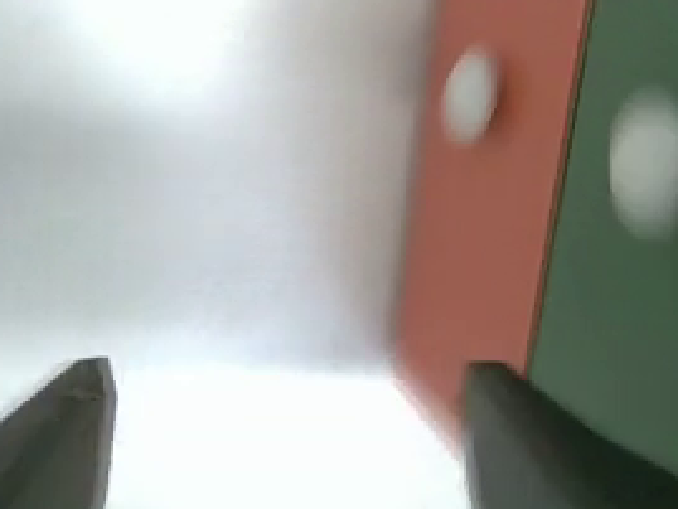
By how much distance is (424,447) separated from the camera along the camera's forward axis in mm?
345

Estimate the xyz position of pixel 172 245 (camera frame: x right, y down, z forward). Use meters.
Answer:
(-0.050, -0.003, 0.294)

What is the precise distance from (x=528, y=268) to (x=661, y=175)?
5.9 centimetres

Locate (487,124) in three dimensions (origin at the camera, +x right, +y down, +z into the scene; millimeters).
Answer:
(40, -35, 271)

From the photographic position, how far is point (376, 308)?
32.3 centimetres

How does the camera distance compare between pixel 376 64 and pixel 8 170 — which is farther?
pixel 376 64

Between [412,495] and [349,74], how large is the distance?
149 mm

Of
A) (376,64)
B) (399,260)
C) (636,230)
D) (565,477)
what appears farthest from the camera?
(399,260)

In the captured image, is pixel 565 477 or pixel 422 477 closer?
pixel 565 477

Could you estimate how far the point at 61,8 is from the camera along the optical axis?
0.265 metres

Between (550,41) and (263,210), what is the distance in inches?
4.00

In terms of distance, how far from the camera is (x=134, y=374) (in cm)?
30.3

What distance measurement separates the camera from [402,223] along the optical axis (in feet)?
1.039

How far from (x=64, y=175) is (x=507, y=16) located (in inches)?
5.11

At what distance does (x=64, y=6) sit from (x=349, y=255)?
0.375ft

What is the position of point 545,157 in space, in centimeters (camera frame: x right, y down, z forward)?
(5.0, -2.4, 24.4)

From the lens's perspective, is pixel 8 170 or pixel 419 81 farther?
pixel 419 81

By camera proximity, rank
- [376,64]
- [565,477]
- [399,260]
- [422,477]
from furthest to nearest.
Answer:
[422,477] → [399,260] → [376,64] → [565,477]

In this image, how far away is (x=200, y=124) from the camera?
28.6 centimetres

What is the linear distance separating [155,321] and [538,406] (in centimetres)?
18.6

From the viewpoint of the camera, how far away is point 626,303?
0.709 ft

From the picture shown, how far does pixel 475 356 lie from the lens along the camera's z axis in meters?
0.278

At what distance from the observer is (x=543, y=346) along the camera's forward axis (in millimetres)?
246
